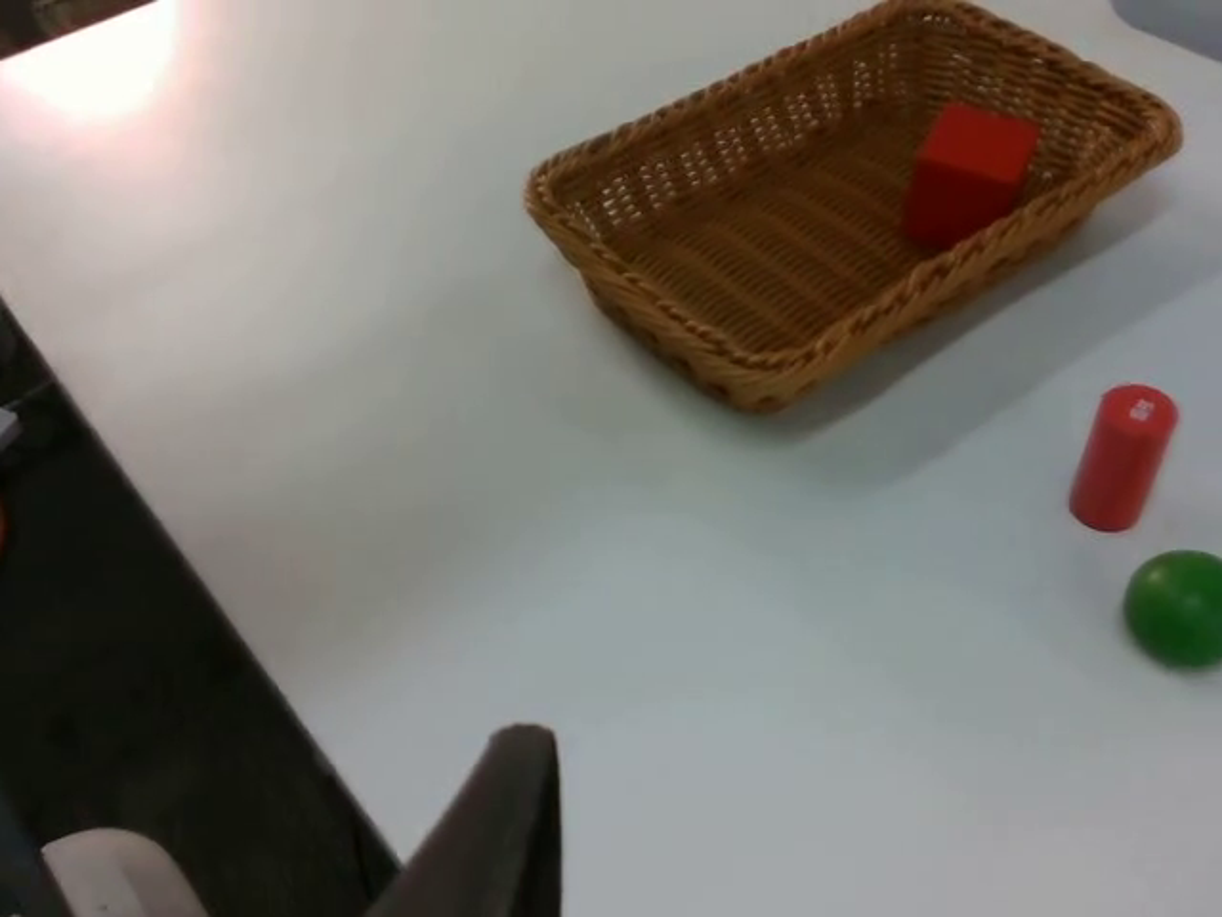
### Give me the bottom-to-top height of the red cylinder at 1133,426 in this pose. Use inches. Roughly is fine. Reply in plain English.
It stands 2 in high.

